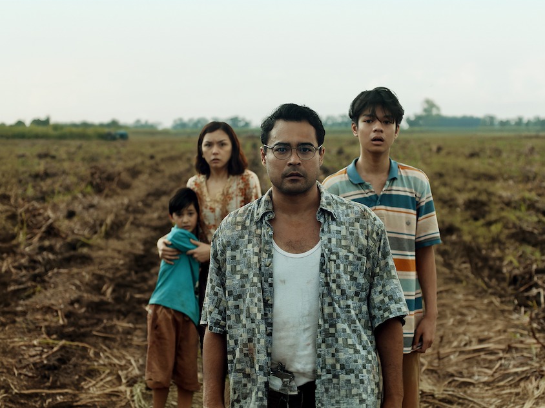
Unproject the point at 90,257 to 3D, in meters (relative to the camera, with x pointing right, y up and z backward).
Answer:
(-2.37, -0.70, -7.64)

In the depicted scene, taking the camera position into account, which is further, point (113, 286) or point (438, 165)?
point (438, 165)

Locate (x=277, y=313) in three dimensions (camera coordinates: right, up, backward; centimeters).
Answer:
(2, -34, -181)

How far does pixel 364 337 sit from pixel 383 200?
0.85 m

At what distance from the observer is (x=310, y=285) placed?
1.81 m

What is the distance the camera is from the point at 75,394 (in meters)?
4.05

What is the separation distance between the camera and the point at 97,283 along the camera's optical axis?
6.60 metres

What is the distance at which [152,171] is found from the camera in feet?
67.8

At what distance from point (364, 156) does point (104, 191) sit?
40.4ft

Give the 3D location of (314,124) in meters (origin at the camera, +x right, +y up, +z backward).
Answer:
(0.14, 0.27, -1.93)

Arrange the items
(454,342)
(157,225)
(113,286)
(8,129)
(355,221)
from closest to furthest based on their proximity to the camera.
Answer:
(355,221) → (454,342) → (113,286) → (157,225) → (8,129)

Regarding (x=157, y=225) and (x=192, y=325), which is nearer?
(x=192, y=325)

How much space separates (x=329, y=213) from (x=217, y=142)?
4.86 feet

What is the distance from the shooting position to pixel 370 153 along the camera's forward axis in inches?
101

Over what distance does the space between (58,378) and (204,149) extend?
226 cm

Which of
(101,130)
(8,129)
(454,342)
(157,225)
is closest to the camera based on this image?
(454,342)

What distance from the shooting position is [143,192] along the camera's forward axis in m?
15.0

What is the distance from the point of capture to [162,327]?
314cm

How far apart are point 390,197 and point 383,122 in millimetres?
336

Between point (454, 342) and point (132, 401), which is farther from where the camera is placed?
point (454, 342)

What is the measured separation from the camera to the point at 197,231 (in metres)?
3.33

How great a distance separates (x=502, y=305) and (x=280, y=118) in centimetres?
477

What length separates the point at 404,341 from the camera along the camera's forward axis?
2476mm
